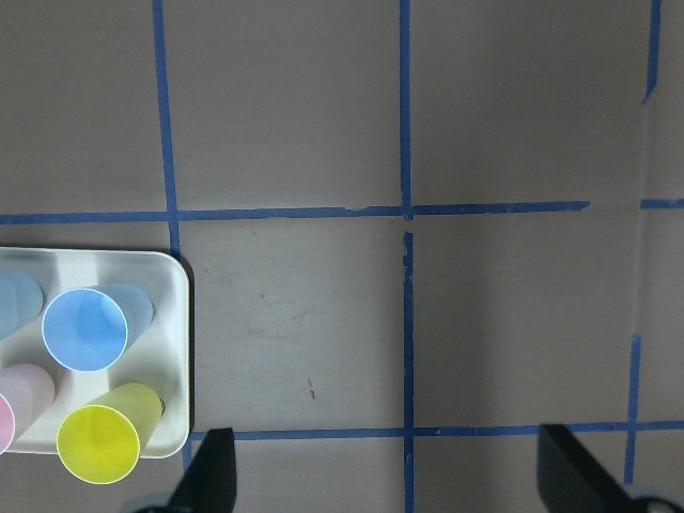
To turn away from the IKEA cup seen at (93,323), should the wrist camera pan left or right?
Right.
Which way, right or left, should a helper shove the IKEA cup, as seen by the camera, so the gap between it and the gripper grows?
Left.
